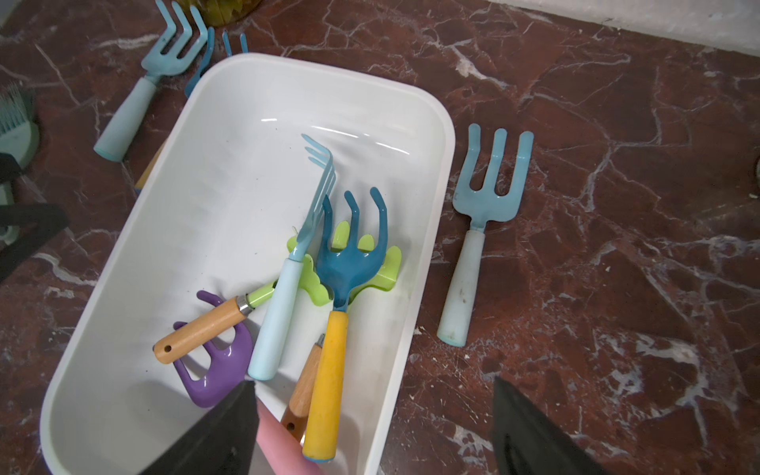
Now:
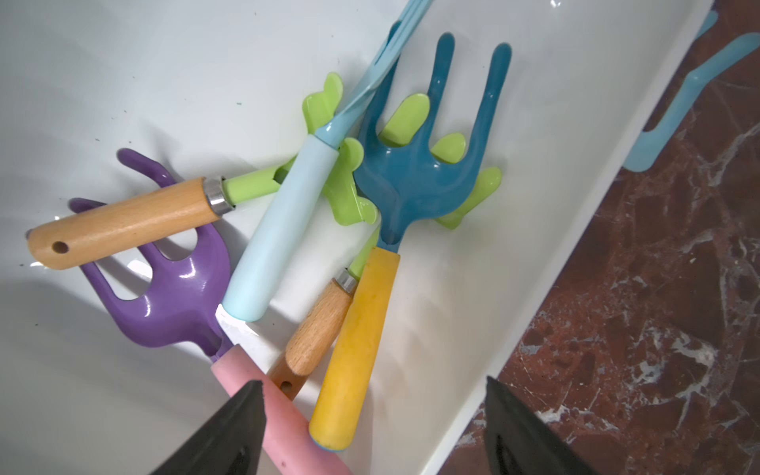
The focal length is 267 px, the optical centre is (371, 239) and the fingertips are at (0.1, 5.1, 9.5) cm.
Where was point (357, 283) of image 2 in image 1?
[324, 337]
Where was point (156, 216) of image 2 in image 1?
[213, 322]
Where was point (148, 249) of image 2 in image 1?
[208, 345]
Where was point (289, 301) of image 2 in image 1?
[292, 367]
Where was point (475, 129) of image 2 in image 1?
[380, 229]
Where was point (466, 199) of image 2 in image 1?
[380, 268]
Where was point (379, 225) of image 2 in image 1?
[334, 298]
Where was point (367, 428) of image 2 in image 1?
[354, 458]
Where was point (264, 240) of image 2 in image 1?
[268, 324]
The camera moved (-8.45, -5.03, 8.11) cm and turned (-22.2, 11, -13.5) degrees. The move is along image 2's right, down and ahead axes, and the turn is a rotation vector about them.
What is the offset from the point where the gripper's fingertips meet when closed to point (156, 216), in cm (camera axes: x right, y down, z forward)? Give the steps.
Same point in image 1: (213, 322)
Lens distortion: small, but non-square pixels can throw off triangulation
Depth ≈ 13.2 cm
Right of the camera = (x − centre x) × depth / focal length = (156 − 371) × 13.2 / 267 = -10.6 cm
Down from the camera = (y − centre y) × depth / focal length = (216 − 239) × 13.2 / 267 = -1.1 cm
From the fingertips = (right, down, depth) − fingertips = (-10.6, -1.1, 13.2) − (0.1, 5.1, 9.5) = (-10.7, -6.2, 3.7) cm
Between the fingers? no
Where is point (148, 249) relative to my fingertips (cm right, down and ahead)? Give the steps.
Same point in image 1: (208, 345)
Lens distortion: small, but non-square pixels can throw off triangulation
Depth ≈ 15.1 cm
Right of the camera = (x − centre x) × depth / focal length = (148 − 371) × 15.1 / 267 = -12.6 cm
Down from the camera = (y − centre y) × depth / focal length = (249 − 239) × 15.1 / 267 = 0.6 cm
From the fingertips = (right, down, depth) − fingertips = (-12.6, 0.6, 15.1) − (0.1, 5.1, 9.5) = (-12.7, -4.5, 5.6) cm
Between the fingers? no
